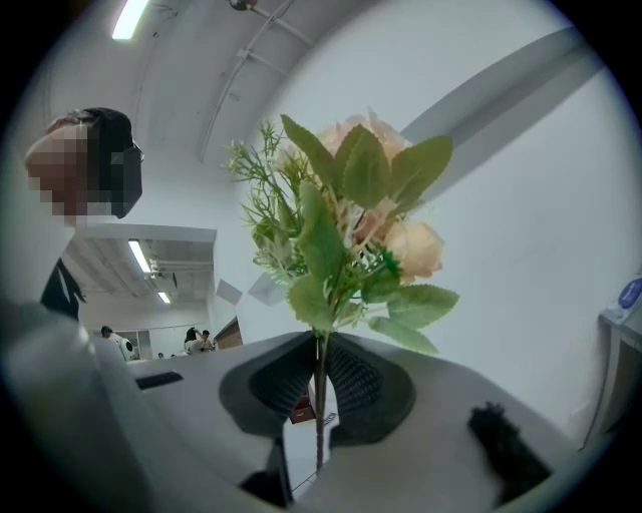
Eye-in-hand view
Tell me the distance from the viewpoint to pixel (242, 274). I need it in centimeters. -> 110.3 cm
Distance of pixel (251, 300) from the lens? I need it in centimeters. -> 104.9 cm
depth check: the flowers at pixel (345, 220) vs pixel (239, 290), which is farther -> pixel (239, 290)
